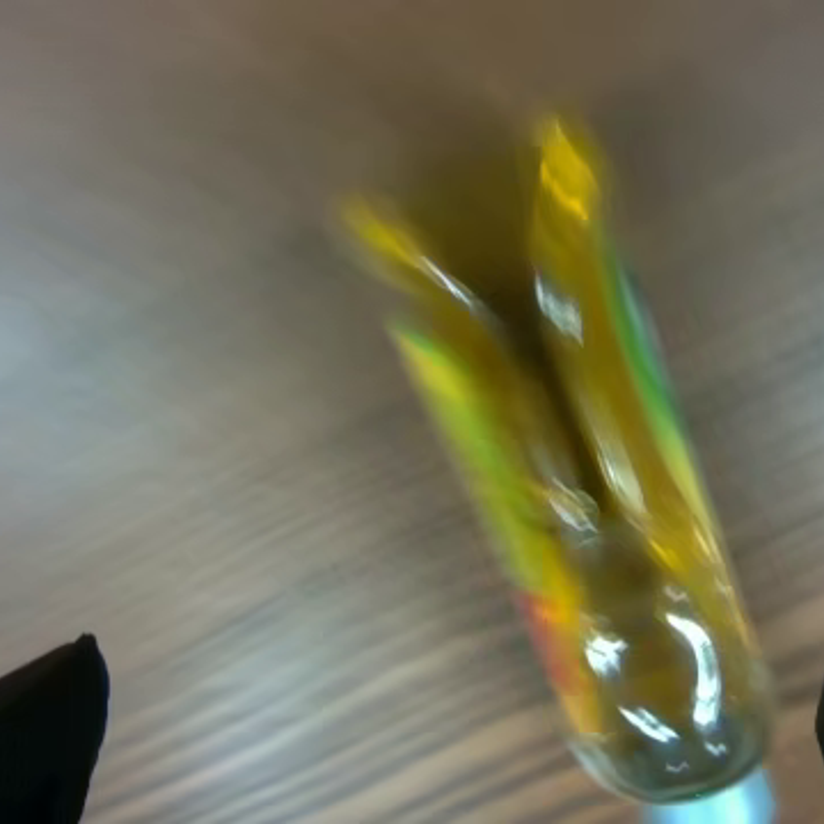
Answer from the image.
[request] Is the target, the bottle, left or right of where the fingers are?
[reply] For the bottle, it's right.
[request] Depth reading at the bottle (centimeters)?
[reply] Looks like 14.1cm.
